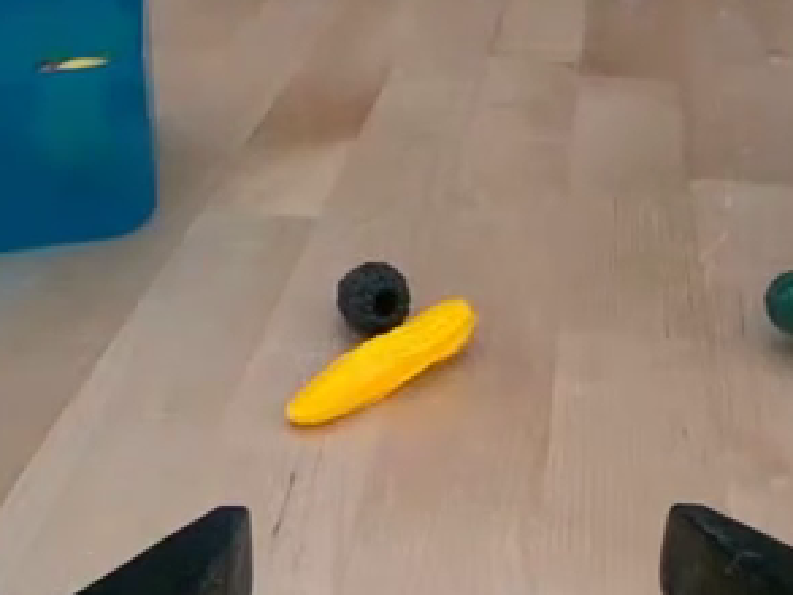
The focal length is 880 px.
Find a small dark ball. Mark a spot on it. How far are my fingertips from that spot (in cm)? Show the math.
Where the fingertips would meet: at (443, 554), depth ≈ 11.0 cm
Small dark ball: at (374, 285), depth ≈ 26.6 cm
Ahead = object depth − fingertip depth = 26.6 − 11.0 = 15.6 cm
Right of the fingertips ≈ -0.6 cm
Down from the fingertips ≈ -5.4 cm
Distance = √(ahead² + right² + down²) = √(15.6² + (-0.6)² + (-5.4)²) = 16.5 cm
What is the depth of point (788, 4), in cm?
49.6
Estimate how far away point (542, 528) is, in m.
0.219
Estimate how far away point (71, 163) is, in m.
0.302
